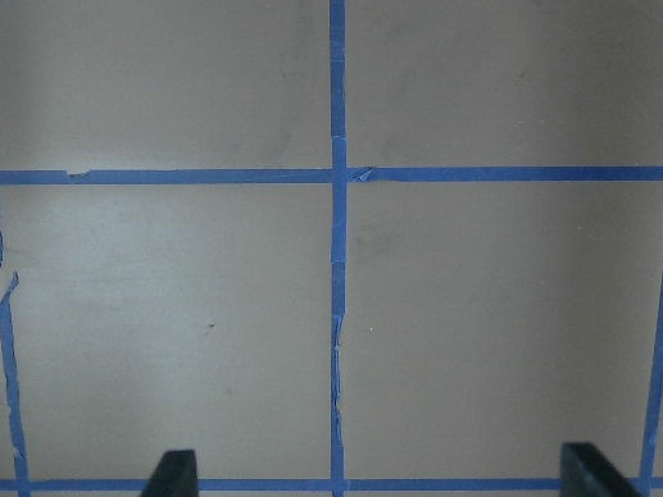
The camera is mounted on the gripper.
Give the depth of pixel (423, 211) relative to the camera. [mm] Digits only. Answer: 421
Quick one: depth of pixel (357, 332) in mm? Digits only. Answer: 439
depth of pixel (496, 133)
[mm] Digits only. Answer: 409
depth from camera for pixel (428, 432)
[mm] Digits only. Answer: 455
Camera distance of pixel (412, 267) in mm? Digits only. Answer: 429
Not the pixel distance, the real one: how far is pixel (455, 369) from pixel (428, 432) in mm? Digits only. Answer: 54
